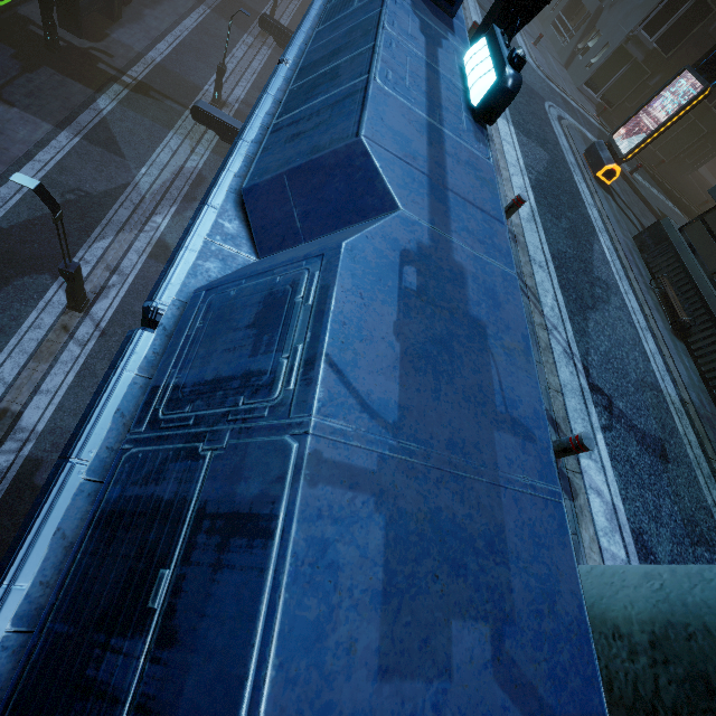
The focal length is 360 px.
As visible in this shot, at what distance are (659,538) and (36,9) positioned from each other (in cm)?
3462

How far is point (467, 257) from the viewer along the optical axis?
6.84ft

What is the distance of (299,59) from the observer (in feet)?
12.9

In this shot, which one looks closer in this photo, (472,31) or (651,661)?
(651,661)

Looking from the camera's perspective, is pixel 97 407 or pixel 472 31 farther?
pixel 472 31

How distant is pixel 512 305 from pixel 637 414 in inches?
247

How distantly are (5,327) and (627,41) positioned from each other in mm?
31885

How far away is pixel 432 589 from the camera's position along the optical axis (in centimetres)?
109

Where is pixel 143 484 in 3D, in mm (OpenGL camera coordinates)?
(-785, -466, -1312)

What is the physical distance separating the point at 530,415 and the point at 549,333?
17.7 feet

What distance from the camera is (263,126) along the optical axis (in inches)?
122

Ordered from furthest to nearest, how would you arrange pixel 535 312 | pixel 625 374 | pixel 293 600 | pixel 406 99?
pixel 625 374
pixel 535 312
pixel 406 99
pixel 293 600

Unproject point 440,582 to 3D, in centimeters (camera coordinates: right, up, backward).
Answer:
(26, -70, -111)

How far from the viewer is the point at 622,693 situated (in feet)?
4.98

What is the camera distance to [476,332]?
1794 millimetres

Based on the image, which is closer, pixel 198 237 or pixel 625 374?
pixel 198 237

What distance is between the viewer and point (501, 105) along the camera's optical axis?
3117mm

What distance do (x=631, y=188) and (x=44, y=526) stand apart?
20953mm

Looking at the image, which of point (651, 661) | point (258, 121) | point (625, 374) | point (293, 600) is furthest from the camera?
point (625, 374)

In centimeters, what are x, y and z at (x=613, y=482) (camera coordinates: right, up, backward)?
(375, -183, -525)

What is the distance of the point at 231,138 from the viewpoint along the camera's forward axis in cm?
1639

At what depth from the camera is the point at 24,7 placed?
2083 cm

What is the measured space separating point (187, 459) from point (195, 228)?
3377 millimetres
